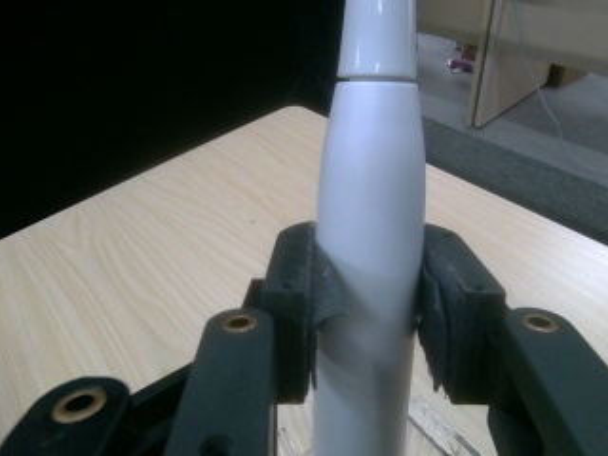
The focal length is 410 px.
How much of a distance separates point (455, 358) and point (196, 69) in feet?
2.451

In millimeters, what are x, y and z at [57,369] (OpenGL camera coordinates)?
(-196, -113, -338)

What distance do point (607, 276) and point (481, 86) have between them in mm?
1404

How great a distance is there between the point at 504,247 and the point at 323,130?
0.292 meters

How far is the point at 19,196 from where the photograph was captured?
625 millimetres

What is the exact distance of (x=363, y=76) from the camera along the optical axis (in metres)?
0.083

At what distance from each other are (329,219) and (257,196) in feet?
1.278

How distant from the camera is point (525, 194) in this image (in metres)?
1.520

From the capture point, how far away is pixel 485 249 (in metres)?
0.372

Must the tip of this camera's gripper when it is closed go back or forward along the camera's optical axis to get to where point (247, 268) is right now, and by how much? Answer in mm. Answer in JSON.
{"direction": "forward", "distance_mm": 280}

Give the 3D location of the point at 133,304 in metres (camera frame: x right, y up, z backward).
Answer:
(-0.151, -0.069, -0.377)

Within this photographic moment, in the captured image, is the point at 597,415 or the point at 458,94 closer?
the point at 597,415

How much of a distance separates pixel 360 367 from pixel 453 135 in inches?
68.26

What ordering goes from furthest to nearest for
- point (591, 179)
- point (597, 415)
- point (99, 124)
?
point (591, 179) > point (99, 124) > point (597, 415)

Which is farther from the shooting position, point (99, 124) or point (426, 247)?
point (99, 124)

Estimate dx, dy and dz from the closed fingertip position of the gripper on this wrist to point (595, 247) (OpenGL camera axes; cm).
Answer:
(24.9, -1.2, -24.6)

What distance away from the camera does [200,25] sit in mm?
702

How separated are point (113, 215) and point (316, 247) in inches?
17.44

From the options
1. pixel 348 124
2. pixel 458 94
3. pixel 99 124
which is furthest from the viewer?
pixel 458 94

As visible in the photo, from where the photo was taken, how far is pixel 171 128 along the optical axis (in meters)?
0.730

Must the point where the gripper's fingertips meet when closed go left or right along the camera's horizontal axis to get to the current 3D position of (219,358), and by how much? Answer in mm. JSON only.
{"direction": "left", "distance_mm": 27}

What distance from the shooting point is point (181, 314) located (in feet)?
1.188

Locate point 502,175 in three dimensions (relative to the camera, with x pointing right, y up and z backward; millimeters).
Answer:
(772, 203, -1561)

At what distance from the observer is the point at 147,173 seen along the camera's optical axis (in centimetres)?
53.3

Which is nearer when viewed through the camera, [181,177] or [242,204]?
[242,204]

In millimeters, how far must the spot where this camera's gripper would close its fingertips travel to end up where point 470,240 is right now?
307

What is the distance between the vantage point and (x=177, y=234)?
17.34 inches
